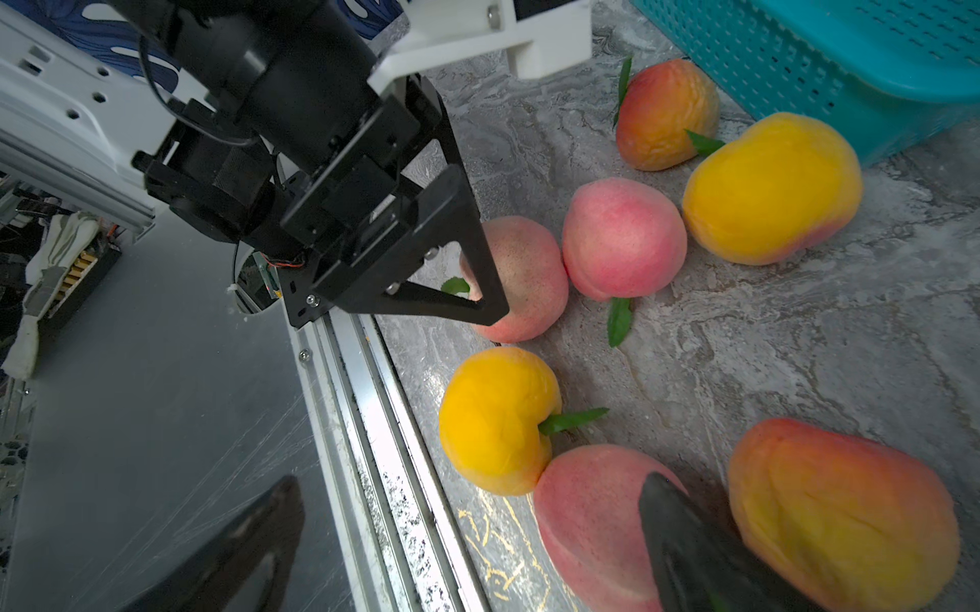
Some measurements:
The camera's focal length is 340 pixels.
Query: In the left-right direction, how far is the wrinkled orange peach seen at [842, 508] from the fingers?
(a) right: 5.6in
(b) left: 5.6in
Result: (a) right: 5.6in
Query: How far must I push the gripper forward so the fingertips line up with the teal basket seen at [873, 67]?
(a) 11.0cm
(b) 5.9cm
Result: (a) 11.0cm
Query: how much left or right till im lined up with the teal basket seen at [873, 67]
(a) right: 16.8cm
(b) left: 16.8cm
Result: (a) right: 16.8cm
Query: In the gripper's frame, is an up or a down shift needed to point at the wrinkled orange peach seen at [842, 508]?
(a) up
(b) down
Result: (b) down
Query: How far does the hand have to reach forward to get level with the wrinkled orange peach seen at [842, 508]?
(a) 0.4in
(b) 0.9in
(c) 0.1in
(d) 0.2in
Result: (b) 0.9in
